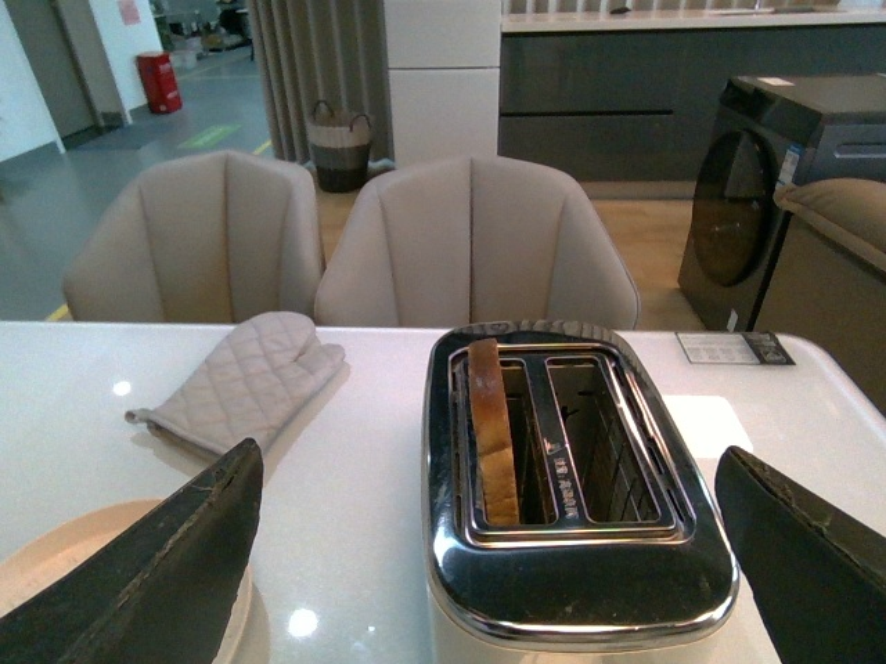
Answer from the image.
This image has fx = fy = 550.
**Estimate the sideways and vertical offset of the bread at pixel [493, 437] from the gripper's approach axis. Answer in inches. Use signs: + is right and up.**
[0.8, -5.2]

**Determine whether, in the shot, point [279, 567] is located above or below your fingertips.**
below

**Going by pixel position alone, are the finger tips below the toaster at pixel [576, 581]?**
no

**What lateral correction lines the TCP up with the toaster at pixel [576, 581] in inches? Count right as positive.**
2.0

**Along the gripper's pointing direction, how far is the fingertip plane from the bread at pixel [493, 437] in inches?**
6.4

